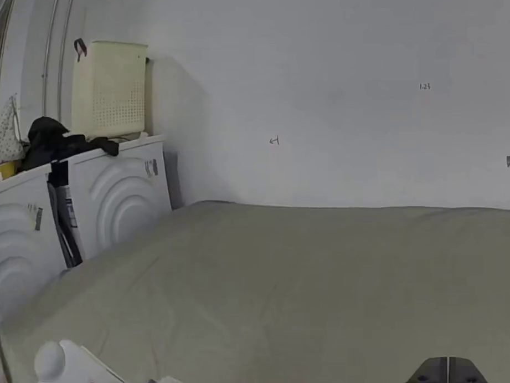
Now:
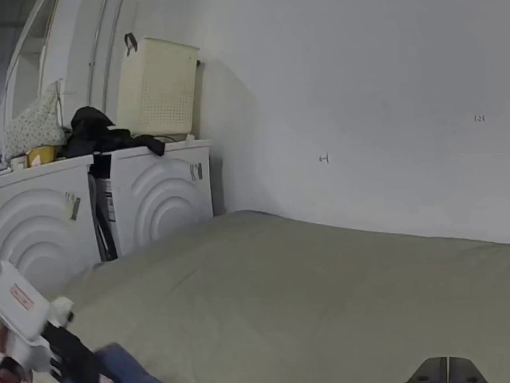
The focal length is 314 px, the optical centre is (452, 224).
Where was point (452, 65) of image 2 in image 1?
[395, 36]
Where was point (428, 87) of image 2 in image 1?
[373, 60]
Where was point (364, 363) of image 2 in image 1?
[313, 329]
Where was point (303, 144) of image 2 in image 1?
[253, 129]
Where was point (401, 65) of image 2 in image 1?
[344, 41]
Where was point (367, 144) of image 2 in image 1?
[316, 122]
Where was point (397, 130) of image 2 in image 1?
[345, 105]
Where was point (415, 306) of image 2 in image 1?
[365, 272]
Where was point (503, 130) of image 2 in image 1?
[450, 96]
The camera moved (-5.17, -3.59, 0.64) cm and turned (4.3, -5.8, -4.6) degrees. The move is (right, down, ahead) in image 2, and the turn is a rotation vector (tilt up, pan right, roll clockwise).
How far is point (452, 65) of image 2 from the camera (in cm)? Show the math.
In image 1: (395, 36)
Lens distortion: too large to triangulate
Depth by eye ≈ 112.1 cm
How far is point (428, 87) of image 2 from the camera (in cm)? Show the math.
In image 1: (373, 60)
Lens distortion: too large to triangulate
Depth by eye ≈ 115.0 cm
